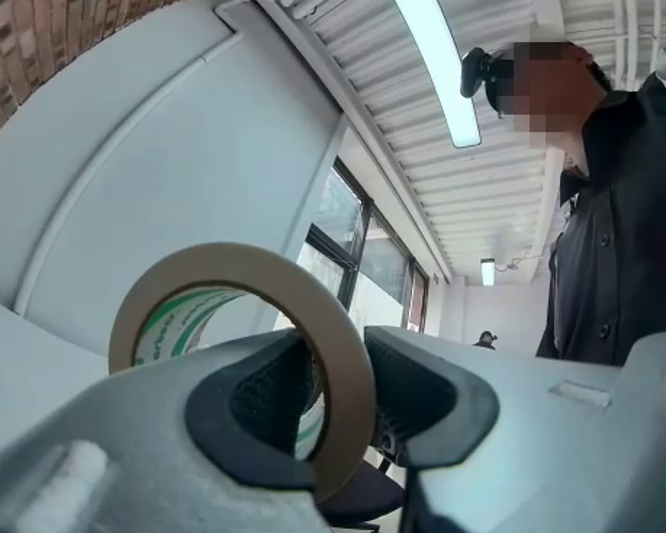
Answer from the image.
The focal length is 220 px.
The image puts the ceiling lamp @ (433, 51) at a depth of 0.76 m.
The distance between the lens and the spot at (462, 160) is 1.88 m.
As the crow flies, the ceiling lamp @ (433, 51) to the spot at (462, 160) is 1.37 m.
The distance from the camera to the spot at (396, 112) minus the distance to the spot at (264, 288) comes out to 1.51 m.
Measured point to point, the spot at (396, 112) and the spot at (256, 145) are 1.38 m apart.
From where the picture was taken, the spot at (427, 173) is about 2.19 m away.
